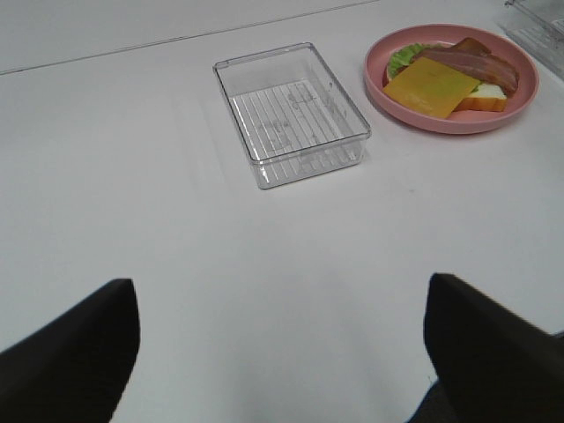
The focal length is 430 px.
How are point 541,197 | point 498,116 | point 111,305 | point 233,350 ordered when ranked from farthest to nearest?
point 498,116
point 541,197
point 233,350
point 111,305

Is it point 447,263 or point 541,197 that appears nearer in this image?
point 447,263

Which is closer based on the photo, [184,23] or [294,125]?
[294,125]

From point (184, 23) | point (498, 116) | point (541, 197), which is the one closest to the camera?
point (541, 197)

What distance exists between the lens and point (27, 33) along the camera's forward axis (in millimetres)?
708

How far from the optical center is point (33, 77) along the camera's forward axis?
2.060 ft

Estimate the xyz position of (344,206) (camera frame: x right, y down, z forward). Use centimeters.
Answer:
(6.6, 1.5, 45.3)

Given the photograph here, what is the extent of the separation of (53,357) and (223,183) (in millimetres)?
404

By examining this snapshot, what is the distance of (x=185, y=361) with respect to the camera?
1.163 ft

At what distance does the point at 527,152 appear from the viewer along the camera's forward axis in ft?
1.62

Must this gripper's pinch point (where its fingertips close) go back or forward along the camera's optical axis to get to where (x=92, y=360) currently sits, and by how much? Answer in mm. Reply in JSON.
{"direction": "back", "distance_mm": 28}

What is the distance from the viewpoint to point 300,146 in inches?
20.27

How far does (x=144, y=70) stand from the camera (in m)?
0.63

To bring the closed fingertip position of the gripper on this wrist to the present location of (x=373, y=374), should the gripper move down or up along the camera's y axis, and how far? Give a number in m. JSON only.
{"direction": "down", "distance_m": 0.111}

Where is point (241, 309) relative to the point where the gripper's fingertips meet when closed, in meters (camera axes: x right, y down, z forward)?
(-0.034, 0.071, 0.261)

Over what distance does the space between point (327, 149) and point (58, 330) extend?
0.38 m

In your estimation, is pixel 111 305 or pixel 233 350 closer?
pixel 111 305

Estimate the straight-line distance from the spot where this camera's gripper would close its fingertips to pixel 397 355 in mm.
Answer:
268

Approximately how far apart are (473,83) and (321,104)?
186mm

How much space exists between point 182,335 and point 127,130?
0.29 meters

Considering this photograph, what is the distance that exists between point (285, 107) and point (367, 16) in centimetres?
25.9

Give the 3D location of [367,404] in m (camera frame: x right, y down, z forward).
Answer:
(0.065, 0.159, 0.329)

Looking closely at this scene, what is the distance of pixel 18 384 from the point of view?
0.07m

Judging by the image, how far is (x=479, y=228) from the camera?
42.8cm

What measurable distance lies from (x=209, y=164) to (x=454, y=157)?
0.28 metres

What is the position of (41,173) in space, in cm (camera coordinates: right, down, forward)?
(-27.3, -2.2, 50.2)

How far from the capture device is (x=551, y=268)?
15.64 inches
